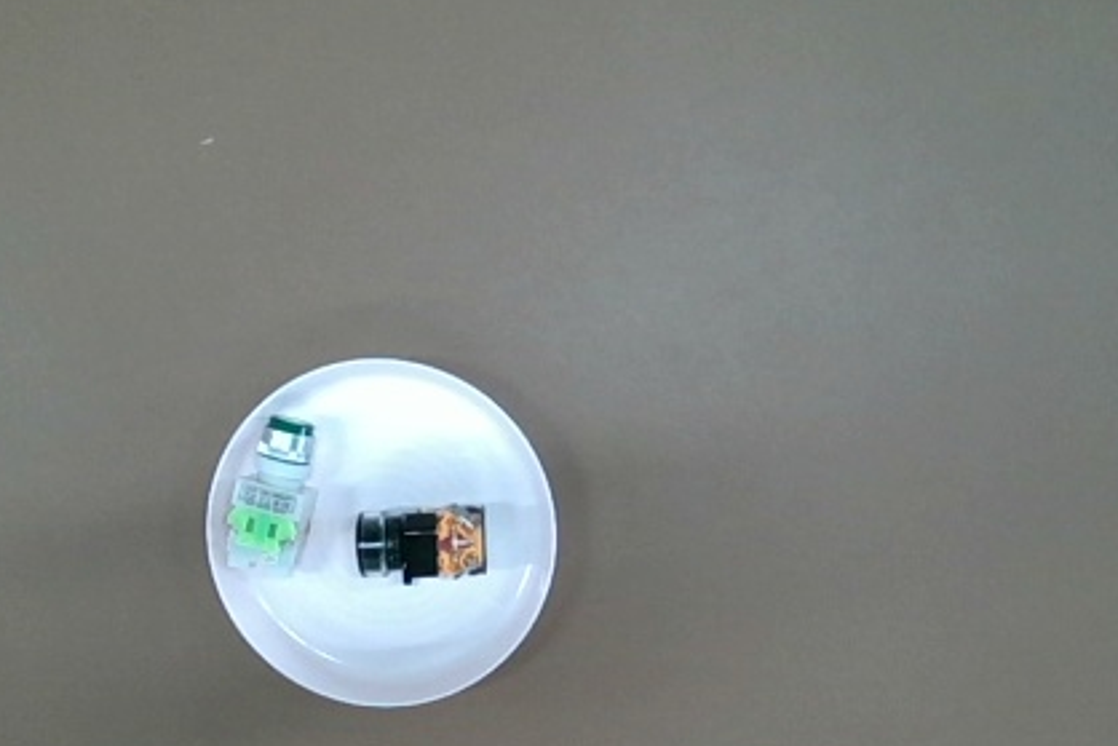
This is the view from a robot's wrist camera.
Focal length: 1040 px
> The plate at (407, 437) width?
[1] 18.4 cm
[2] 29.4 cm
1
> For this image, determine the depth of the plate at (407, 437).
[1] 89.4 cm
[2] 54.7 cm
2
